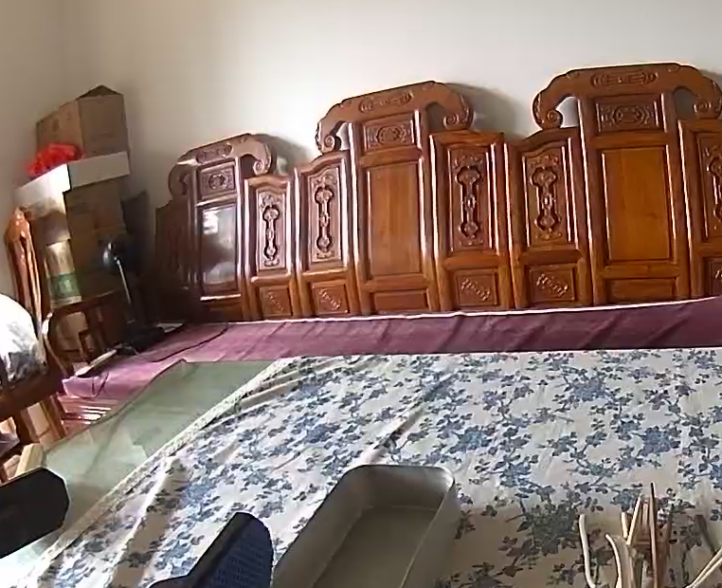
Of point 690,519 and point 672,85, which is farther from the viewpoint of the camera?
point 672,85

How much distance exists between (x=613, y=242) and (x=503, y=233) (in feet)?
1.004

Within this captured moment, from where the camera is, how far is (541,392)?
786mm

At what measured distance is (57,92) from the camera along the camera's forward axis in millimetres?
2483

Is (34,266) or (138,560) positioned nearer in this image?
(138,560)

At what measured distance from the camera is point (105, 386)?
166.2 centimetres

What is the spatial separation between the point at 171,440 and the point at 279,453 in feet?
0.751

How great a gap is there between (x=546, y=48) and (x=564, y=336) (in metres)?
0.835

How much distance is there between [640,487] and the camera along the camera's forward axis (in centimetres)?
52.0

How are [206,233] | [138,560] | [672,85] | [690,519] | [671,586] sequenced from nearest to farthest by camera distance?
1. [671,586]
2. [690,519]
3. [138,560]
4. [672,85]
5. [206,233]

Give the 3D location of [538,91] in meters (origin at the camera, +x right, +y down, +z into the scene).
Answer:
(0.477, -0.588, 1.544)

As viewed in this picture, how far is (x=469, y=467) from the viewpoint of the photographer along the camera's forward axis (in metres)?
0.641

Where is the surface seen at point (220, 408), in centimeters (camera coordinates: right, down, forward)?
(-25.0, 18.9, 98.3)

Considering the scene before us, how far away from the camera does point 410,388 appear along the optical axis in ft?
2.940

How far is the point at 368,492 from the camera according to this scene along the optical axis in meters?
0.595

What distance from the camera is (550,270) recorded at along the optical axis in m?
1.520

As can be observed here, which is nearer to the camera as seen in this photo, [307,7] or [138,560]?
[138,560]

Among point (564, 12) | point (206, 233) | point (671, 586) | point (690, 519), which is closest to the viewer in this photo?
point (671, 586)

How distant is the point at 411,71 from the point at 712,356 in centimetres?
127.8

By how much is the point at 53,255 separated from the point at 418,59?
151.3 centimetres

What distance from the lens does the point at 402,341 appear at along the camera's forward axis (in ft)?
4.783

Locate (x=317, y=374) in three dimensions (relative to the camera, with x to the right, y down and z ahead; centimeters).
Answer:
(-7.9, 14.0, 103.9)

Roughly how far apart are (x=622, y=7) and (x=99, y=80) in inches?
83.69
